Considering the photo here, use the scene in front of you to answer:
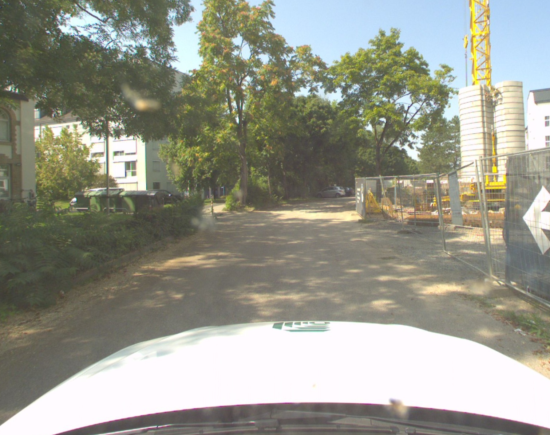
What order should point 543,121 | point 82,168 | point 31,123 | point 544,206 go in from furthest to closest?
1. point 543,121
2. point 82,168
3. point 31,123
4. point 544,206

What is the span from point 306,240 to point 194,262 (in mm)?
4021

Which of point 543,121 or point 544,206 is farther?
point 543,121

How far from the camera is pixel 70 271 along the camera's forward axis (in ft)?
15.8

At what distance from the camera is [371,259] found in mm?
7935

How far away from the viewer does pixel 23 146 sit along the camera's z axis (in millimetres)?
23669

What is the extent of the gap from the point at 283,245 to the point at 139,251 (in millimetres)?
3710

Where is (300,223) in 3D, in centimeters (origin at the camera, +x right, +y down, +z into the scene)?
(120, 22, 1589)

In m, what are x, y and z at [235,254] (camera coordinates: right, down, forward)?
(-0.91, 0.86, 8.69)

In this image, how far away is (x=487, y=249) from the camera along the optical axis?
5306mm

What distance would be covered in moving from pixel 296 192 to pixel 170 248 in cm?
3483

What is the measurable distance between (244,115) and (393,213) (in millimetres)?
12504

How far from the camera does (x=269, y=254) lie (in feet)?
28.3

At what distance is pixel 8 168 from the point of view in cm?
2329

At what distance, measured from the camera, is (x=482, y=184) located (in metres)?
5.21

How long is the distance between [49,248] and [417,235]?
9957 millimetres

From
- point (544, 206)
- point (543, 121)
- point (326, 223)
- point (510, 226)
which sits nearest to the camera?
point (544, 206)

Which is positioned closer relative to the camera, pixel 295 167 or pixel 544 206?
pixel 544 206

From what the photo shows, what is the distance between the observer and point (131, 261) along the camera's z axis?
7738 millimetres

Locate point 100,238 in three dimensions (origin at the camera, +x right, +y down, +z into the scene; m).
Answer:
(-2.87, 0.33, 6.10)

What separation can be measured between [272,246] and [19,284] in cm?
608

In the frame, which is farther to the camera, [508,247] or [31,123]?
[31,123]

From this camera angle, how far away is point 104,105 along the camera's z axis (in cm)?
802
